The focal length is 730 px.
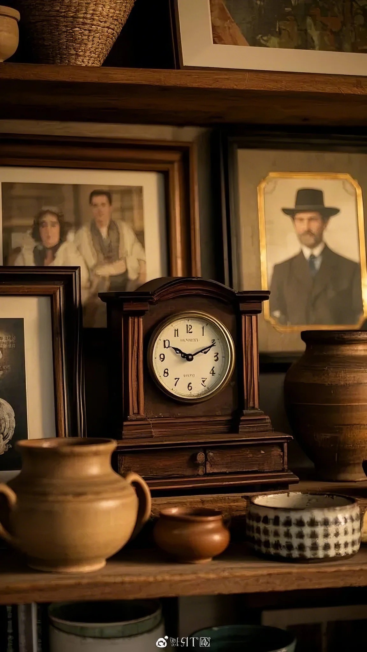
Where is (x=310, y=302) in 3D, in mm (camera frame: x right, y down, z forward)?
(249, -45, 1428)

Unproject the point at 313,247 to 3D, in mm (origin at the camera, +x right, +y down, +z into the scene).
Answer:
(257, -155, 1438)

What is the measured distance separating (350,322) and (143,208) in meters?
0.47

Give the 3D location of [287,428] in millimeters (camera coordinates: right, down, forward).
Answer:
(203, 200, 1420)

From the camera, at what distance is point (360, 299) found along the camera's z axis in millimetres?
1453

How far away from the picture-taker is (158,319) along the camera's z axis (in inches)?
46.8

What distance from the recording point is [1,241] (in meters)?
1.31

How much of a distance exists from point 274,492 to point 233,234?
1.64ft

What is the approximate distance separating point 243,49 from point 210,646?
103 cm

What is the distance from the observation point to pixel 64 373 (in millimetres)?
1220

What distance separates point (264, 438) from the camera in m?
1.17

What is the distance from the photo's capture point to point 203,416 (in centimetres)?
121

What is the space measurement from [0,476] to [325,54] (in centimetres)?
95

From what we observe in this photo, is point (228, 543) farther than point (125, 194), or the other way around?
point (125, 194)

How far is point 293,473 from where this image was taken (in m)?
1.27

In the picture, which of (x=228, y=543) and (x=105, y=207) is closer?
(x=228, y=543)

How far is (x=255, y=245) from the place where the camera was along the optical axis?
1412mm

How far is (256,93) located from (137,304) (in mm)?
405

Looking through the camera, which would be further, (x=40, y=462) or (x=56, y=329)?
(x=56, y=329)

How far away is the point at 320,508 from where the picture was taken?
105 centimetres

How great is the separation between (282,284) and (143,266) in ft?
0.90
